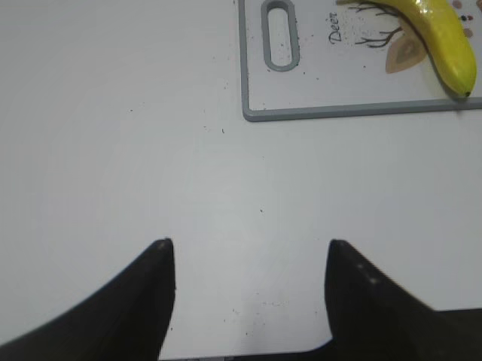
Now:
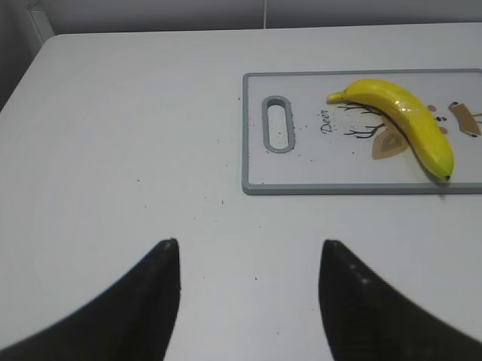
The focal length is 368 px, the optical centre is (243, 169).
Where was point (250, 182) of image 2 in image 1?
[251, 108]
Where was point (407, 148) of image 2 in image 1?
[425, 57]
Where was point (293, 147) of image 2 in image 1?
[297, 63]
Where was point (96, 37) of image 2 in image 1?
out of view
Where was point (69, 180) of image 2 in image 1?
[57, 113]
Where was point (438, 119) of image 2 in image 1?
[463, 18]
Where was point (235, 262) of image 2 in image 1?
[239, 196]
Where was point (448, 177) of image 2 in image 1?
[468, 93]
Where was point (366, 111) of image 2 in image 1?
[381, 12]
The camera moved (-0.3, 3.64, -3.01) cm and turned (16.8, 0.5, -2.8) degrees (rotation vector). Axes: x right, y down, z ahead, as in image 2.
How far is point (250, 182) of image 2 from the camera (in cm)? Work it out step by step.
In image 1: (251, 108)
Lens distortion: small
Without the rotation = (251, 108) rotated by (-16.8, -0.5, 2.8) degrees = (248, 217)
Disparity in y = 217 - 182 = 35 px
Pixels from centre = 217 - 169 = 48 px
Depth = (focal length × move down - pixels from centre × move ahead) / disparity = (368 × 3.64 - 48 × (-3.01)) / 35 = (1339.52 - (-144.48)) / 35 = 1484 / 35 = 42.4 cm
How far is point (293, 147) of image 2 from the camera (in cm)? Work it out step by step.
In image 1: (297, 63)
Lens distortion: small
Without the rotation = (297, 63) rotated by (-16.8, -0.5, 2.8) degrees = (294, 176)
Disparity in y = 176 - 147 = 29 px
Pixels from centre = 176 - 169 = 7 px
Depth = (focal length × move down - pixels from centre × move ahead) / disparity = (368 × 3.64 - 7 × (-3.01)) / 29 = (1339.52 - (-21.07)) / 29 = 1360.59 / 29 = 46.9 cm
